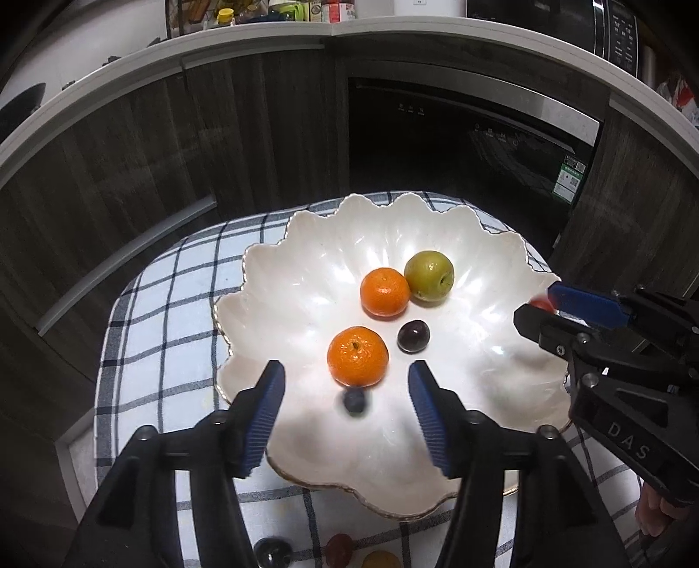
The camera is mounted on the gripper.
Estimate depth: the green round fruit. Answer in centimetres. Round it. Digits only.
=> 23
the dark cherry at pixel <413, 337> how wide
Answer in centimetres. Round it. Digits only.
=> 3
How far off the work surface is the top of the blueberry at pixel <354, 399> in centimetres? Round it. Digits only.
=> 3
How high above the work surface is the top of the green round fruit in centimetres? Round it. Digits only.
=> 6
